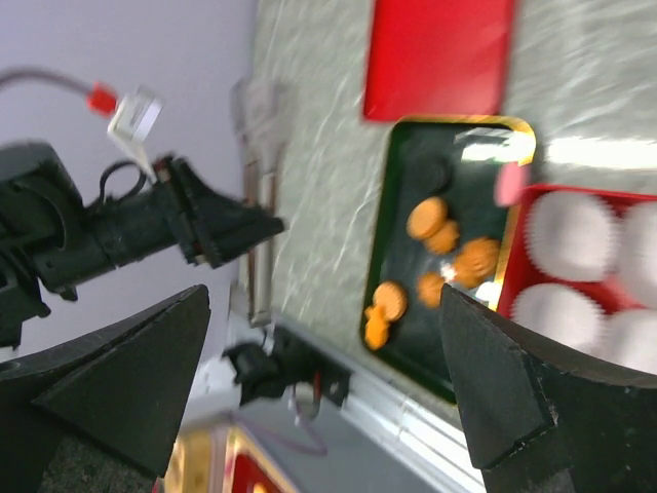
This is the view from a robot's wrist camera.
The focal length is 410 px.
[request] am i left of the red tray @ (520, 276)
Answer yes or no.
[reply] yes
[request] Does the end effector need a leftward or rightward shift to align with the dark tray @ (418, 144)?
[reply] right
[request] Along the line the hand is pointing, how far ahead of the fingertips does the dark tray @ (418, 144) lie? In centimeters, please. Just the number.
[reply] 33.1
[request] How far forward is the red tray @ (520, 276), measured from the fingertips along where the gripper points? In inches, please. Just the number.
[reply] 5.4
